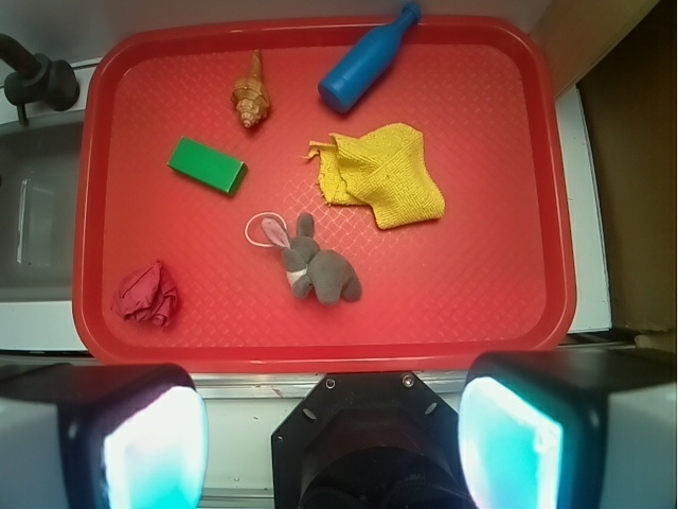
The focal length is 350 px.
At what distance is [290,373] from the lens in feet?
0.925

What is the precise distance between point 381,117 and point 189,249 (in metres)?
0.202

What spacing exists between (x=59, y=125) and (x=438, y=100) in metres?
0.356

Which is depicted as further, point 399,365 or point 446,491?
point 399,365

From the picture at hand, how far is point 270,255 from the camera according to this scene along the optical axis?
29.4 cm

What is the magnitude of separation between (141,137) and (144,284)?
0.141m

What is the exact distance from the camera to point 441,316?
11.18 inches

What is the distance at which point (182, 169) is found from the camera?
0.291 m

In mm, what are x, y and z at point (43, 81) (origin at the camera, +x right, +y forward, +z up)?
(-253, 290, 162)

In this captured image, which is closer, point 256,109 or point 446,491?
point 446,491

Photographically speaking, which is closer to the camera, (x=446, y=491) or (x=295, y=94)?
(x=446, y=491)

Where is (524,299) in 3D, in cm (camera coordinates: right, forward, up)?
(16.8, 28.3, -3.3)

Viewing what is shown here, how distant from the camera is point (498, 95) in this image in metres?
0.301

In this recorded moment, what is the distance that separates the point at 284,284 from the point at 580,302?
252mm

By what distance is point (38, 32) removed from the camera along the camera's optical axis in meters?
0.290

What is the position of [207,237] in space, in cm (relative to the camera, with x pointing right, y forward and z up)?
(-9.8, 29.8, 1.9)

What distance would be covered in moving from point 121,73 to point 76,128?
0.221 ft

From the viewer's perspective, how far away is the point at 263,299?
0.954ft

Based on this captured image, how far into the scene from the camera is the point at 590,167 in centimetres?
29.5

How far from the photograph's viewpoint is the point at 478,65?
304mm

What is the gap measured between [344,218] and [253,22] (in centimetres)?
19.6
